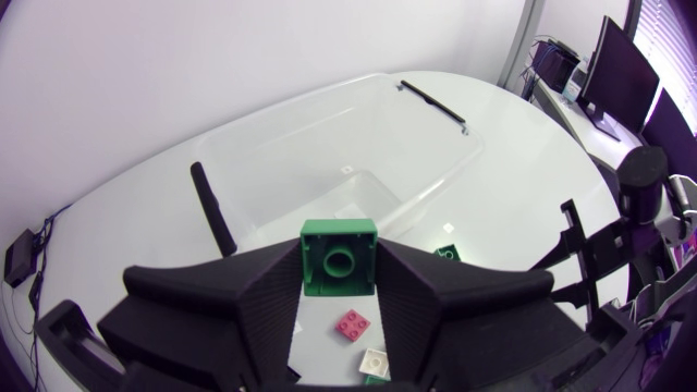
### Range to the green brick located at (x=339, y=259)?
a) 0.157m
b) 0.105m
b

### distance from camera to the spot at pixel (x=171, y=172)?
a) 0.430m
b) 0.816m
a

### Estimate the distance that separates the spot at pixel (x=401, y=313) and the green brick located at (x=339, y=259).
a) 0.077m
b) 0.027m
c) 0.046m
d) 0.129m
c

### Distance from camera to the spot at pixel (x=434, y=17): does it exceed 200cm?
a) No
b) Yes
a

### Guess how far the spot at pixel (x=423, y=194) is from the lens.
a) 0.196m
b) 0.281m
a

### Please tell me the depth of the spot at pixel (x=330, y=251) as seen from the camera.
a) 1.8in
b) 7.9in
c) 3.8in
c

